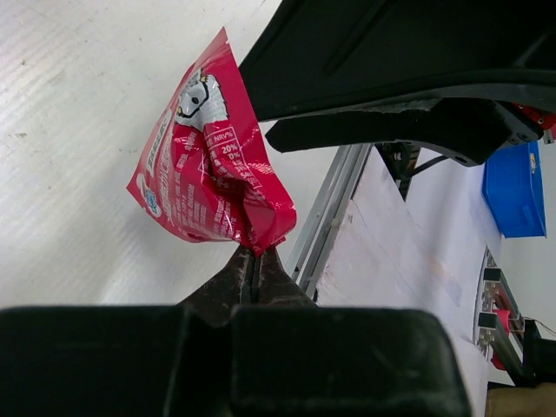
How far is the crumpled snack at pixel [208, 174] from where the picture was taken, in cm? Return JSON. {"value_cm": 12}
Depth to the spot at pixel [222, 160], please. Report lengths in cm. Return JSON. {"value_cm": 12}
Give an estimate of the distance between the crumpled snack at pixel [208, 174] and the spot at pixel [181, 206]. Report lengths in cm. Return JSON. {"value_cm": 2}
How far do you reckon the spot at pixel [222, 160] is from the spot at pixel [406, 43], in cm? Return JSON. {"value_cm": 7}
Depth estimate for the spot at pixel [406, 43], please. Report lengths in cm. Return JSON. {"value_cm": 10}
